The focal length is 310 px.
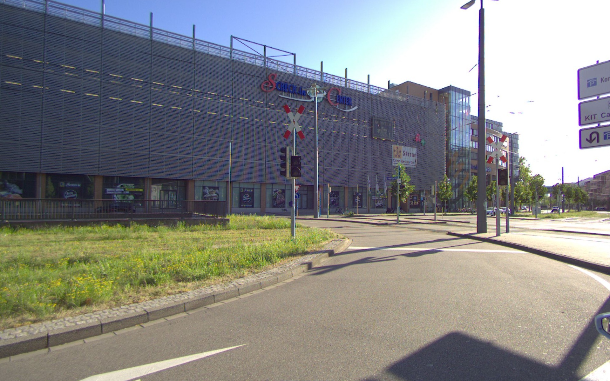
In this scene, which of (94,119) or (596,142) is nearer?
(596,142)

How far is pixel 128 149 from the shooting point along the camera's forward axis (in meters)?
39.0

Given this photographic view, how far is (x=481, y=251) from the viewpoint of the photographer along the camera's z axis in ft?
31.8

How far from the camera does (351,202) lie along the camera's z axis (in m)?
57.5

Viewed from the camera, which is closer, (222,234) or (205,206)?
(222,234)

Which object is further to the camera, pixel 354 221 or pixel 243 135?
pixel 243 135

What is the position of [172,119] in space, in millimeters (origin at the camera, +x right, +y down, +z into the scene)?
(-18011, -9461, 41890)

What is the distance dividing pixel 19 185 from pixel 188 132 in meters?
18.8

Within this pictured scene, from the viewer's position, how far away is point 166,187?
143 ft

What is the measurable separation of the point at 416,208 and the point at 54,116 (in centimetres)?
6058

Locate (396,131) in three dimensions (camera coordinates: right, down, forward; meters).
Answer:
(17.96, -11.96, 63.09)

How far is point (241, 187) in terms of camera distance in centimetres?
4704

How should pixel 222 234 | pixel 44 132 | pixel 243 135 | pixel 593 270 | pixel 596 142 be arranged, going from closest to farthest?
pixel 593 270, pixel 596 142, pixel 222 234, pixel 44 132, pixel 243 135

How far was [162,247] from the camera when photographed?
31.5 ft

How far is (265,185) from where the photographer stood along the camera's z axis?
4895 centimetres

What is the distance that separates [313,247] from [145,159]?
1481 inches

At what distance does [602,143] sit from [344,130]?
160 feet

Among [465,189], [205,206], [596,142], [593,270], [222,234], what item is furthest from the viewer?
[465,189]

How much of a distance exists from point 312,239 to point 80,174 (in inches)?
1483

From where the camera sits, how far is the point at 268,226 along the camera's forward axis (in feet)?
62.1

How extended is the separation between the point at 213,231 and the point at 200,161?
30.6 m

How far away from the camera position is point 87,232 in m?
13.6

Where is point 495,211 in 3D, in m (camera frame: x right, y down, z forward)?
(28.97, 2.85, 48.25)
